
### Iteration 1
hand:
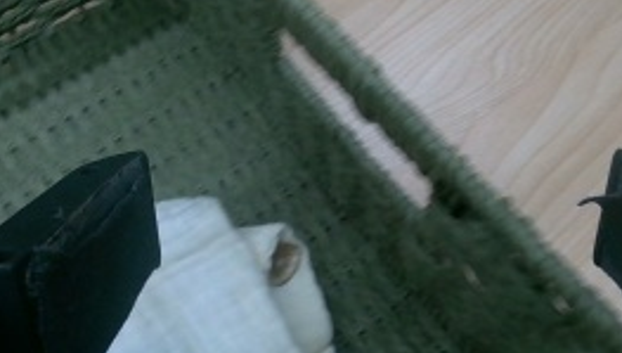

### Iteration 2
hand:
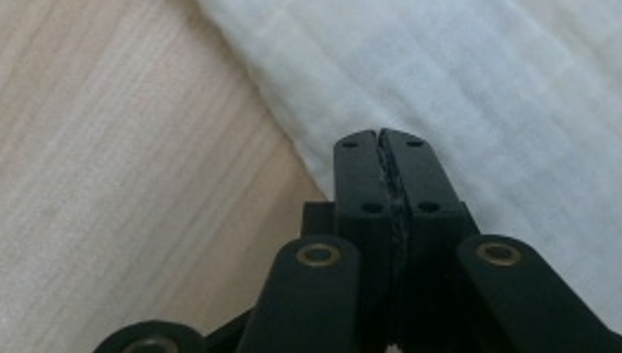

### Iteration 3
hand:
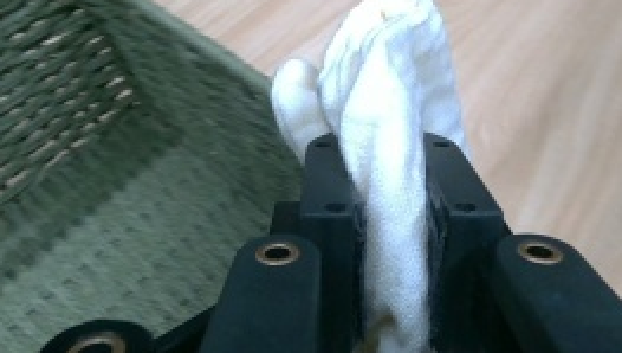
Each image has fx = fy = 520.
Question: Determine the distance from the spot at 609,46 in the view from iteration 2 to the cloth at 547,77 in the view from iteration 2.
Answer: 2.6 centimetres

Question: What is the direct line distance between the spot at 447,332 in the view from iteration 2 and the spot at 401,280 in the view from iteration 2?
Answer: 1.1 centimetres

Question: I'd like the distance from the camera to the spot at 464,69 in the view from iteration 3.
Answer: 32.6 centimetres

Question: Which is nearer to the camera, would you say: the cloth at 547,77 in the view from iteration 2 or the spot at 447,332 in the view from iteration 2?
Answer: the spot at 447,332 in the view from iteration 2

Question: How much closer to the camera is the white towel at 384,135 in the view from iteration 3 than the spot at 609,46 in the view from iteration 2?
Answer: 2.5 centimetres

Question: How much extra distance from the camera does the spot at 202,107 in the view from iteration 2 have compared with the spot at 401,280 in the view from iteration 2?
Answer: 3.7 centimetres

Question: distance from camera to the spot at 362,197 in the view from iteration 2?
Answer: 8.1 centimetres

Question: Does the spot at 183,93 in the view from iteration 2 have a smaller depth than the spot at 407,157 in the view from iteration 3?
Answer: no

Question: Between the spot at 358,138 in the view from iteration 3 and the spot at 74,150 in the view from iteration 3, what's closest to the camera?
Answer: the spot at 358,138 in the view from iteration 3

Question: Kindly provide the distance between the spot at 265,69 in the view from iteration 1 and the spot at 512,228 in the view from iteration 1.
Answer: 13.0 centimetres

